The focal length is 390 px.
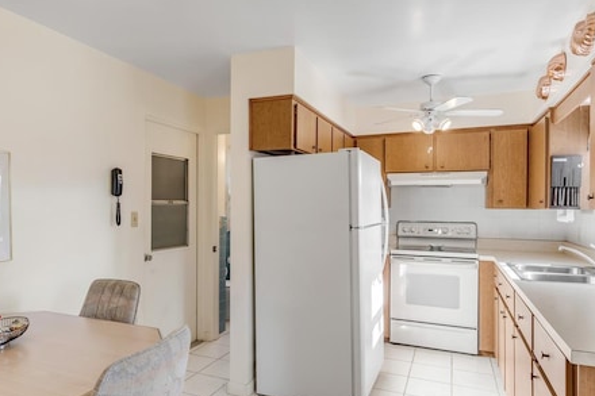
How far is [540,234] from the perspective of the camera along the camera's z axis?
3.99 meters

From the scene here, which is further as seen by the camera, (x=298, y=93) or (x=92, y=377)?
(x=298, y=93)

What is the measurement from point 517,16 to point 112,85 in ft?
9.11

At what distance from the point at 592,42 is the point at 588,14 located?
0.23 m

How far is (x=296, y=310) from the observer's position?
108 inches

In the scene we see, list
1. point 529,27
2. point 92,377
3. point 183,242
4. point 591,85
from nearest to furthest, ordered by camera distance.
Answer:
1. point 92,377
2. point 591,85
3. point 529,27
4. point 183,242

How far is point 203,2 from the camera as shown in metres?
2.21

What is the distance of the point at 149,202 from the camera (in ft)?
10.8

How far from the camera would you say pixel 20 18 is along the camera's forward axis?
7.58 ft

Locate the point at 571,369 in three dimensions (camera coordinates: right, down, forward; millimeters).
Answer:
(941, 594, 1345)

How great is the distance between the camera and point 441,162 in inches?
162

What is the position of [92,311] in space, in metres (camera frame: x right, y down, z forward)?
(-1.16, 0.65, 2.13)

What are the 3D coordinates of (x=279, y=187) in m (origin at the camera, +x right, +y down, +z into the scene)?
(-0.14, -0.07, 2.81)

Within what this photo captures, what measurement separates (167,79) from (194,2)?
4.45 feet

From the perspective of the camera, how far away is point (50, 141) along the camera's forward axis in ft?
8.03

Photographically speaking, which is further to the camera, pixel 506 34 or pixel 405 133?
pixel 405 133

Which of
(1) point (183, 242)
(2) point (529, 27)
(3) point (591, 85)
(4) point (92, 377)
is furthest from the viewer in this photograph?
(1) point (183, 242)

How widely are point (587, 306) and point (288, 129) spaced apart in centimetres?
199

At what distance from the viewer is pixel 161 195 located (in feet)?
11.5

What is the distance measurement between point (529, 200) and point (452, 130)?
3.27 ft

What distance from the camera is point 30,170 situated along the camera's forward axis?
231 centimetres

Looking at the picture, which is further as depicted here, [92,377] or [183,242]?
[183,242]

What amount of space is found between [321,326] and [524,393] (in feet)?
3.98
